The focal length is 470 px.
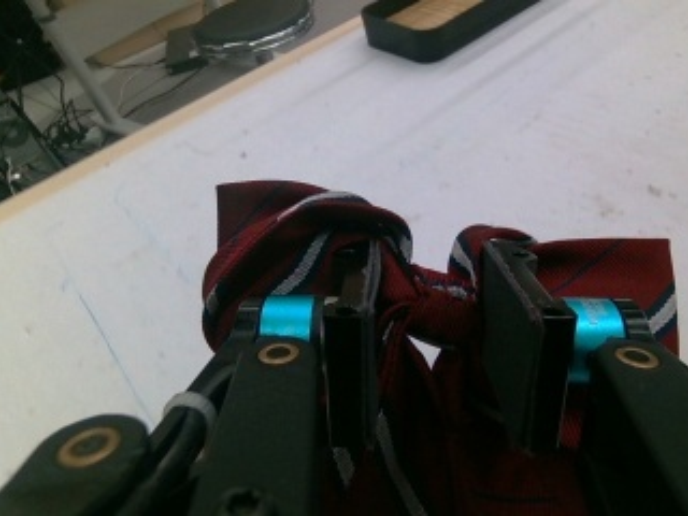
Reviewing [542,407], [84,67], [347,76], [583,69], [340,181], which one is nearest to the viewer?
[542,407]

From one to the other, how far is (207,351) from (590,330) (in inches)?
8.37

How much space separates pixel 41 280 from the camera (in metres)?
0.321

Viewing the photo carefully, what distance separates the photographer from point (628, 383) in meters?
0.058

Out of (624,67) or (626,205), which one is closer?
(626,205)

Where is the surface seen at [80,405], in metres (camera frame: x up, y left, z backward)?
(-0.075, 0.132, -0.247)

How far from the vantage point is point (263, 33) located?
44.07 inches

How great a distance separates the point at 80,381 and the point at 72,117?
197.8 cm

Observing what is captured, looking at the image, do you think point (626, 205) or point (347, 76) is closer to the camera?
point (626, 205)

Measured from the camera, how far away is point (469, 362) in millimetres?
112

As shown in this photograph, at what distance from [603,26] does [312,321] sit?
1.439 feet

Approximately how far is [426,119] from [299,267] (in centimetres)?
26.9

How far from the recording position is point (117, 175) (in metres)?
0.390

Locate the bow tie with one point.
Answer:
(284,220)

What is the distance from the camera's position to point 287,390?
0.204ft

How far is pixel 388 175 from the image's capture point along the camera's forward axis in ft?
1.035

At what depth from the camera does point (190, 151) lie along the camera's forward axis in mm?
390

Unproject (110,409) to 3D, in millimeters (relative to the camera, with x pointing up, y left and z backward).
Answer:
(-75, 115, -241)
